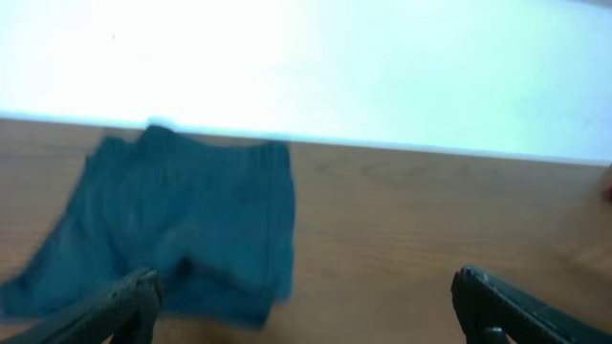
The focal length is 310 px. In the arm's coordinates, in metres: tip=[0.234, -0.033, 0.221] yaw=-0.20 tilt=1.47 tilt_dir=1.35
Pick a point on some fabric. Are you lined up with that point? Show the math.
Fabric: at (182, 206)
Spot straight below the gripper: below the image
Error right in the image: about -0.105 m
Error up in the image: about 0.193 m
Image right, in the arm's axes = (cos(yaw), sin(yaw)) = (cos(-0.20), sin(-0.20)) = (0.980, -0.199)
Image up, in the arm's axes = (-sin(yaw), cos(yaw)) = (0.199, 0.980)
Move = error right * image right + error up * image up = -0.105 * (0.980, -0.199) + 0.193 * (0.199, 0.980) = (-0.064, 0.210) m
New position = tip + move = (0.234, -0.033) + (-0.064, 0.210) = (0.170, 0.177) m
Distance to move = sqrt((-0.064)^2 + 0.210^2) = 0.220 m
Lined up (within 0.02 m)? 0.220 >= 0.02, so no
